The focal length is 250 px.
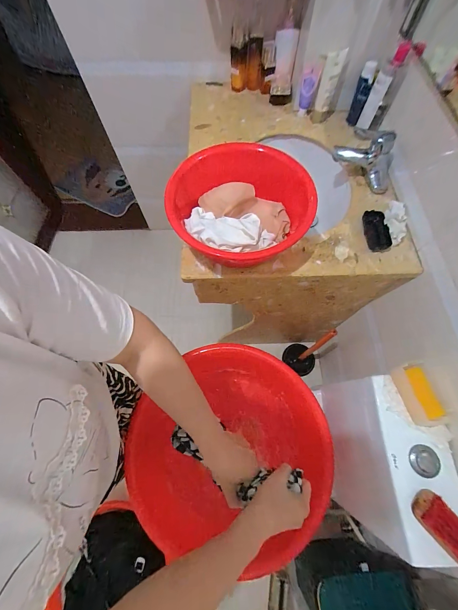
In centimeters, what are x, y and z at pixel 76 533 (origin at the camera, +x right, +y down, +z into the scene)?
(-16.7, 25.1, 27.9)

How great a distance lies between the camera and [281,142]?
812mm

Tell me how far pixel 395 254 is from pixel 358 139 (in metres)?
0.403

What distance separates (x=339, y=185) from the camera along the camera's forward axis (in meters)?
0.770

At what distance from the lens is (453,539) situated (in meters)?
0.456

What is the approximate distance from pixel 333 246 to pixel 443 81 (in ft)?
2.008

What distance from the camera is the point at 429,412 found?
52.4 centimetres

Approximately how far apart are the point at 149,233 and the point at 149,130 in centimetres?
58.2

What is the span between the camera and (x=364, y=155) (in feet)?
2.160

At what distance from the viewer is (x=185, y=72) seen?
81.7 cm

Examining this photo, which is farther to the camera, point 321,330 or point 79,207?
point 79,207

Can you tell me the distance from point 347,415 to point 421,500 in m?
0.284

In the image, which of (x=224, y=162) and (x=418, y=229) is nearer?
(x=224, y=162)

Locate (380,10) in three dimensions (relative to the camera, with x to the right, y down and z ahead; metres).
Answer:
(0.368, -0.716, 0.617)

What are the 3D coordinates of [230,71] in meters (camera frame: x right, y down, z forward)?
(0.004, -0.718, 0.781)

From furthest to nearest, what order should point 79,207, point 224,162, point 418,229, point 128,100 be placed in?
point 79,207 → point 128,100 → point 418,229 → point 224,162

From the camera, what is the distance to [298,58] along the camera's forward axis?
2.268ft

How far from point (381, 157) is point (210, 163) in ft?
1.423

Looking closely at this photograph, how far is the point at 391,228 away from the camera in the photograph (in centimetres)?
61.2

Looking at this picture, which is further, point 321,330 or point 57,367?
point 321,330

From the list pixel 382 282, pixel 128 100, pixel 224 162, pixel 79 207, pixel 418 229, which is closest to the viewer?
pixel 224 162

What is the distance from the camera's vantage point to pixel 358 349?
104.9 centimetres

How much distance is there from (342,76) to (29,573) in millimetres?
1051
